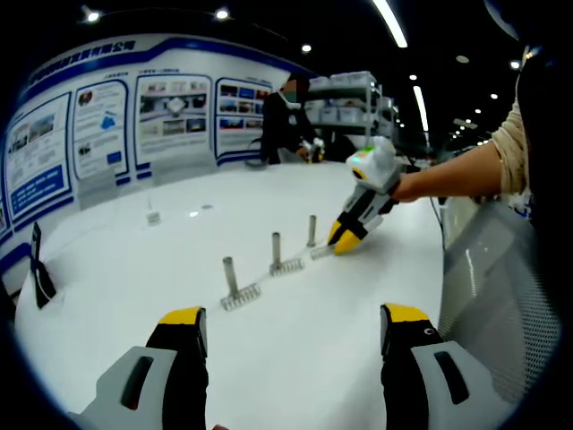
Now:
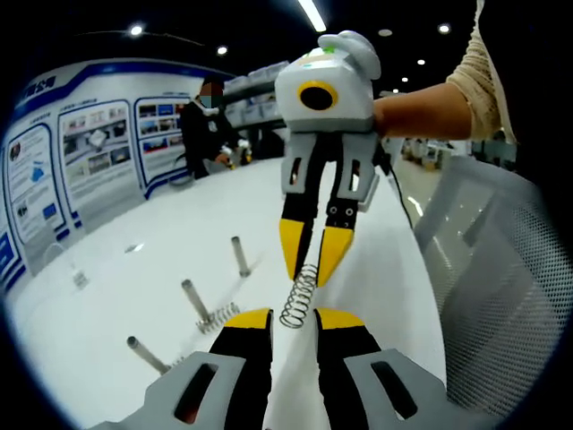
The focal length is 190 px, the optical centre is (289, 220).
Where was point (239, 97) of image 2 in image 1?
[319, 96]
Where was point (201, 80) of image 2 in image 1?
[287, 74]
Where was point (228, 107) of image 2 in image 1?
[307, 104]
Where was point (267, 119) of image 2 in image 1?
[342, 124]
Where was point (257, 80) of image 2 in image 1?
[338, 83]
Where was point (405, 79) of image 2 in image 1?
[478, 110]
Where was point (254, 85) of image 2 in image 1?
[335, 88]
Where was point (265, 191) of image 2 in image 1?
[333, 190]
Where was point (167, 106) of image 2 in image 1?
[249, 90]
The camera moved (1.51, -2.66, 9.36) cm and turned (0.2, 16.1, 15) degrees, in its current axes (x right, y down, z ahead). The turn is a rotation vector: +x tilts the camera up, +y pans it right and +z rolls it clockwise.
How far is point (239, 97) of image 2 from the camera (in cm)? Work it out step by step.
Match in image 1: (319, 96)
Lens distortion: too large to triangulate
Depth by eye ≈ 236.1 cm
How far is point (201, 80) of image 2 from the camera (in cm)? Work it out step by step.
Match in image 1: (287, 74)
Lens distortion: too large to triangulate
Depth by eye ≈ 208.9 cm
